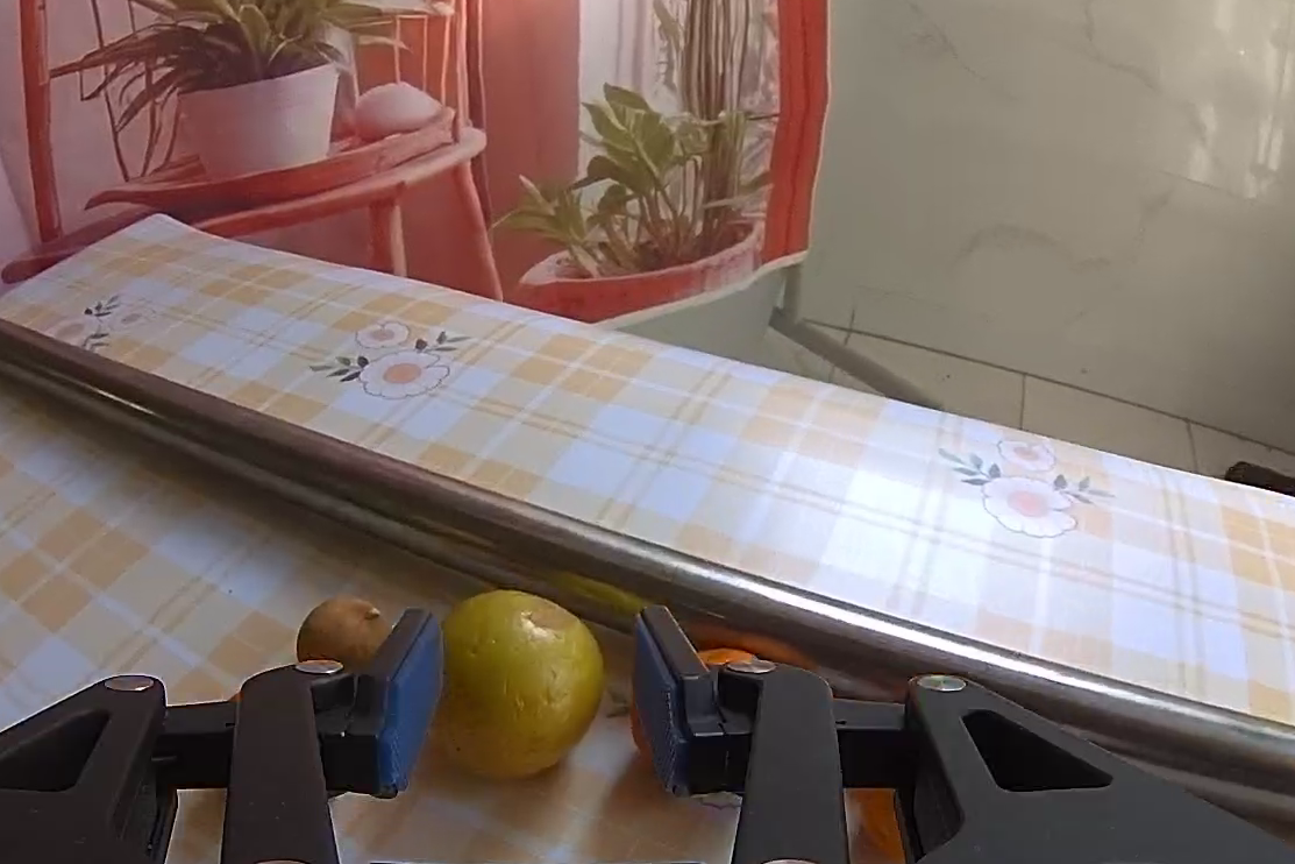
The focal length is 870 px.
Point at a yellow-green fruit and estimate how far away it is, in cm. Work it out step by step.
Position in the image: (521, 668)
Endpoints: (513, 776), (528, 594)
Apparent span = √((528 − 513)² + (776 − 594)²) = 183 px
Actual span ≈ 4.6 cm
Distance from the camera = focal length × actual span / apparent span = 870 × 4.6 / 183 = 21.9 cm
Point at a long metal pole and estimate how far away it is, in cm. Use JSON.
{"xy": [1246, 763], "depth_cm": 16.1}
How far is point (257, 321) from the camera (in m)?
0.435
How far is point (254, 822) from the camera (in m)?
0.065
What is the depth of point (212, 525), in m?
0.304
